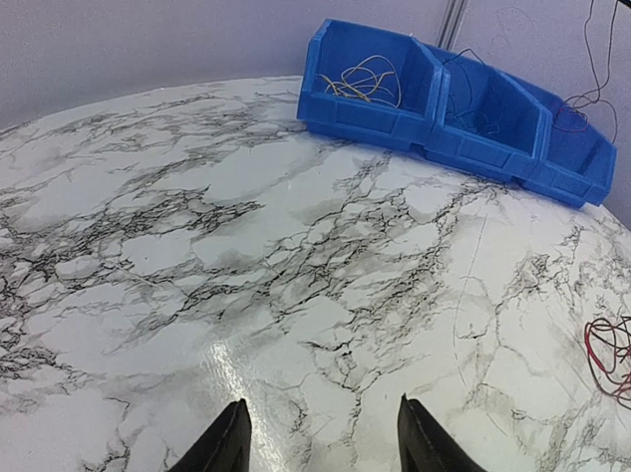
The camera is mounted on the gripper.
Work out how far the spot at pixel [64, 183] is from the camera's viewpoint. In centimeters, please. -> Approx. 27.4 cm
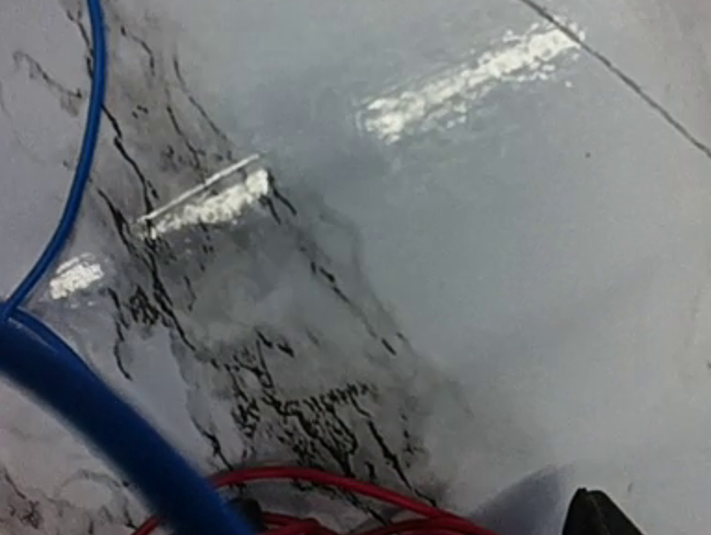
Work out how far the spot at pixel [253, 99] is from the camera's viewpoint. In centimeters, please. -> Approx. 9.3 cm
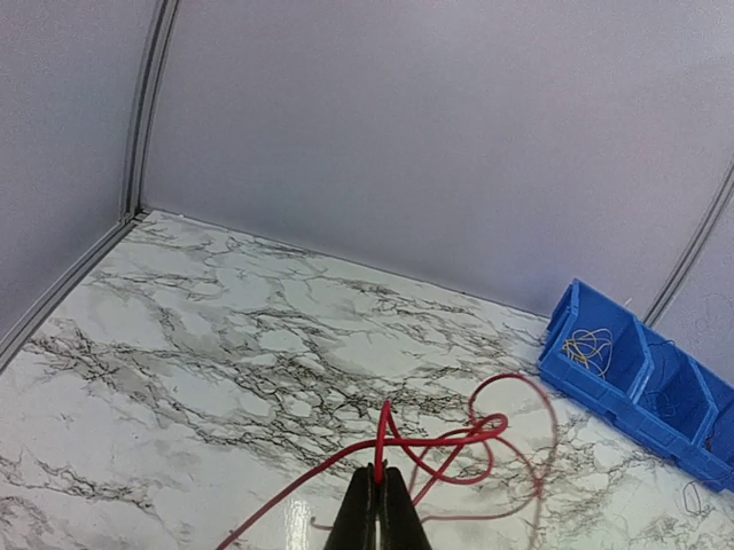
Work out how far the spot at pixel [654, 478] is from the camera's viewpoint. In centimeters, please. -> Approx. 41.7 cm
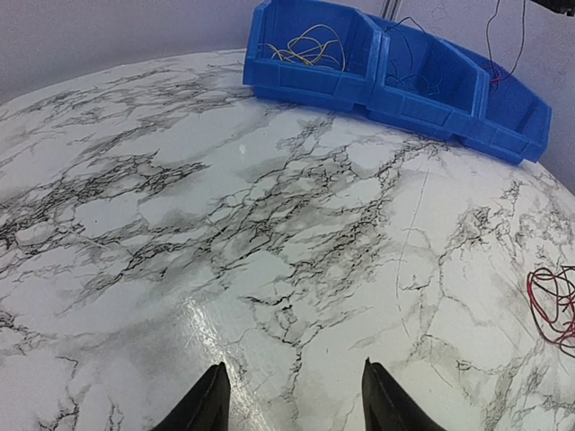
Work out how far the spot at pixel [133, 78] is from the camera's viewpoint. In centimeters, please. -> Approx. 37.1 cm
